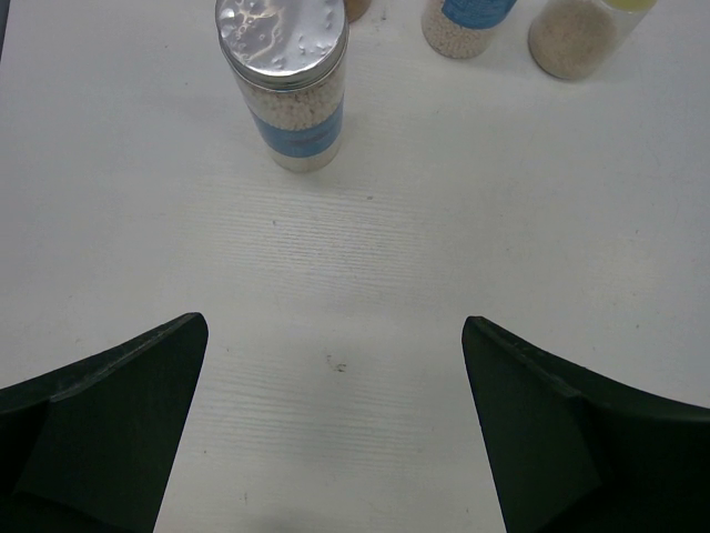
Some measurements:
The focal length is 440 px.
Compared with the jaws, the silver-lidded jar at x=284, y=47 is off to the left.
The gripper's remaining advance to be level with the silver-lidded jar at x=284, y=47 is 108 millimetres.
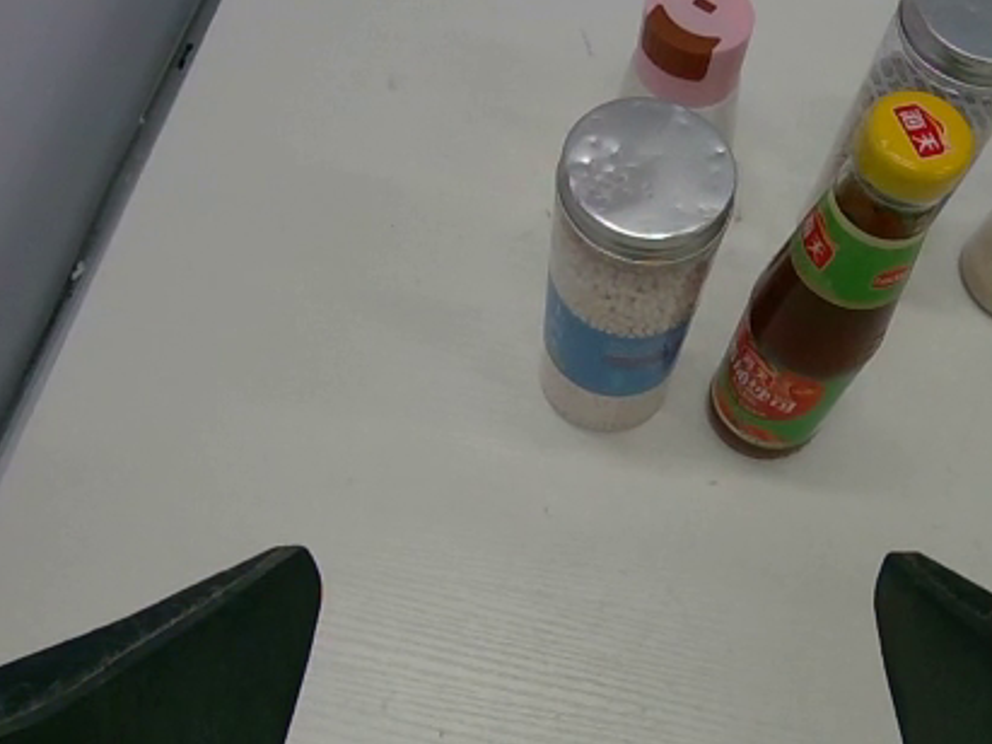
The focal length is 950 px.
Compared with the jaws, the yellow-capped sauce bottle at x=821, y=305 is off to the right.
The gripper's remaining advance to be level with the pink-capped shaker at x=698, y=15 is 297 millimetres.
